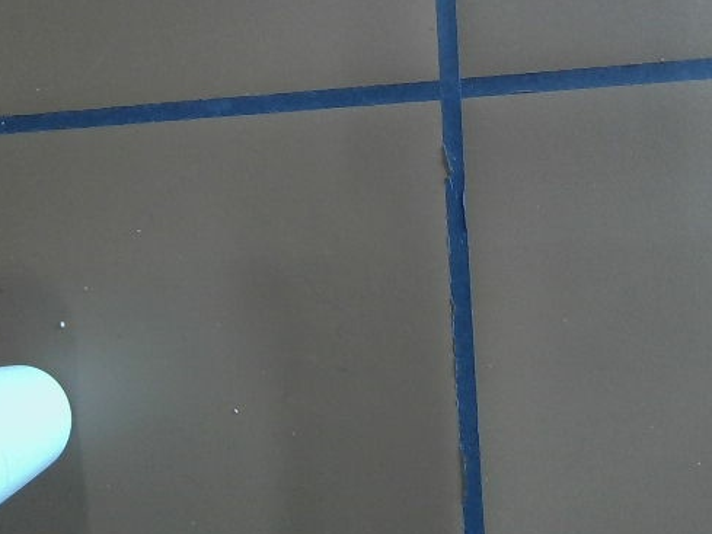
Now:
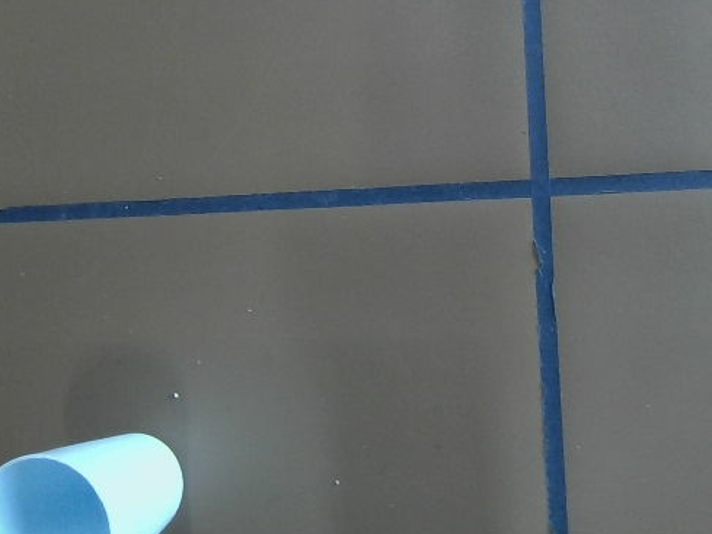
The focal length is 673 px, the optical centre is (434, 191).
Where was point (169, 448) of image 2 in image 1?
[56, 380]
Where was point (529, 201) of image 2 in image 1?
[438, 104]
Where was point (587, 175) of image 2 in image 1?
[500, 73]
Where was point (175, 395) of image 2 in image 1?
[61, 324]
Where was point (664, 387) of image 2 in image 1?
[582, 300]
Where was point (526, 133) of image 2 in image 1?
[434, 29]
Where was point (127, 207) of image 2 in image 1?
[4, 122]
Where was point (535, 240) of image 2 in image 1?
[444, 146]
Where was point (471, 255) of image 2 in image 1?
[375, 164]
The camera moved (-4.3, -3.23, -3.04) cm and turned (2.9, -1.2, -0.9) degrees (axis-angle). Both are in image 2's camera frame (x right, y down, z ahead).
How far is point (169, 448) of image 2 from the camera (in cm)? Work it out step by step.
In image 1: (56, 380)
Lens distortion: small
Corrected for the turn = (56, 380) rotated by (-2.9, 1.2, 0.9) degrees = (66, 409)
Parallax in x = 66 - 169 = -103 px
Pixels from centre = 66 - 434 = -368 px
Depth = (focal length × move right - pixels from centre × move ahead) / parallax = (673 × (-4.3) - (-368) × (-3.04)) / (-103) = (-2893.9 - 1118.72) / (-103) = -4012.62 / (-103) = 39.0 cm
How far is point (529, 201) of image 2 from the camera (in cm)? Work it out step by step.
In image 1: (438, 104)
Lens distortion: small
Corrected for the turn = (438, 104) rotated by (-2.9, 1.2, 0.9) degrees = (453, 139)
Parallax in x = 453 - 529 = -76 px
Pixels from centre = 453 - 434 = 19 px
Depth = (focal length × move right - pixels from centre × move ahead) / parallax = (673 × (-4.3) - 19 × (-3.04)) / (-76) = (-2893.9 - (-57.76)) / (-76) = -2836.14 / (-76) = 37.3 cm
